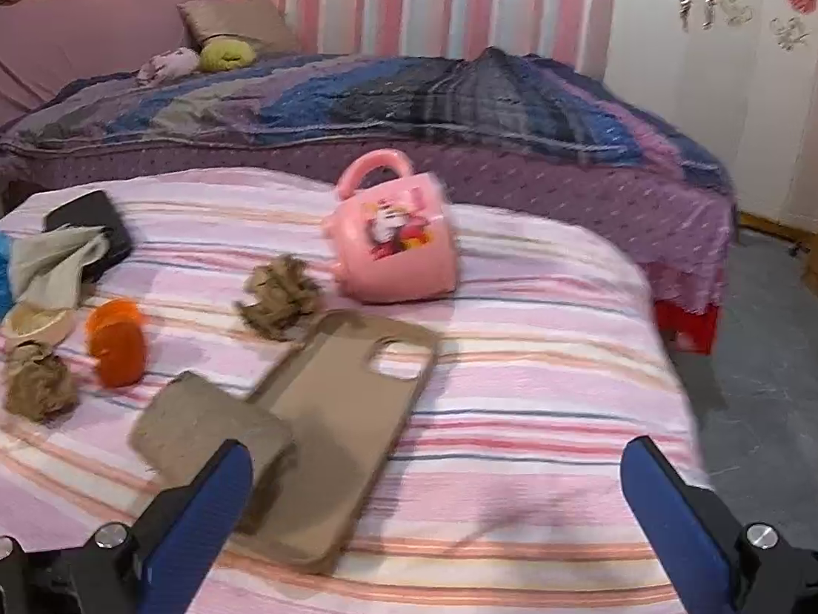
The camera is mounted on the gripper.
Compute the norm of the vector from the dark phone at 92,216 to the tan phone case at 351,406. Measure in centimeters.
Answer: roughly 33.7 cm
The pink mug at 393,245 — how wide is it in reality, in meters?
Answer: roughly 0.070 m
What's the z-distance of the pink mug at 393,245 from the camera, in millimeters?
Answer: roughly 253 mm
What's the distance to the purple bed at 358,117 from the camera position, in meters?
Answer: roughly 0.812 m
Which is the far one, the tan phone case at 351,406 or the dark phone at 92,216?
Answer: the dark phone
